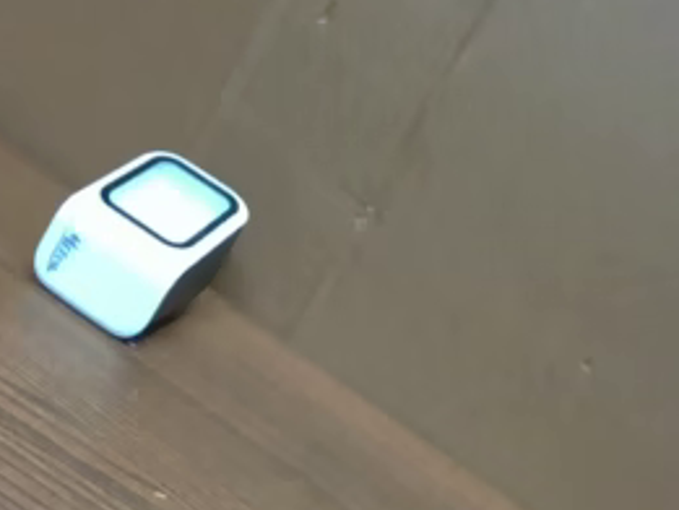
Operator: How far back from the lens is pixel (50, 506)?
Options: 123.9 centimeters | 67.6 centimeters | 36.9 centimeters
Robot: 36.9 centimeters
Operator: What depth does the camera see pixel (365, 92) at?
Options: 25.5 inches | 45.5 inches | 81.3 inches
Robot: 25.5 inches
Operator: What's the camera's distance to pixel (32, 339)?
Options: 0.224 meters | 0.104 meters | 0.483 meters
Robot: 0.483 meters
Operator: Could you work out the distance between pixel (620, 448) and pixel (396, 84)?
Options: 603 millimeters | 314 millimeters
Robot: 314 millimeters
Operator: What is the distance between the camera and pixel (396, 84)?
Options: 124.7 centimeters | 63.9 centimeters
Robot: 63.9 centimeters
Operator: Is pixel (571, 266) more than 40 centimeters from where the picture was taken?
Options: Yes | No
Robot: Yes
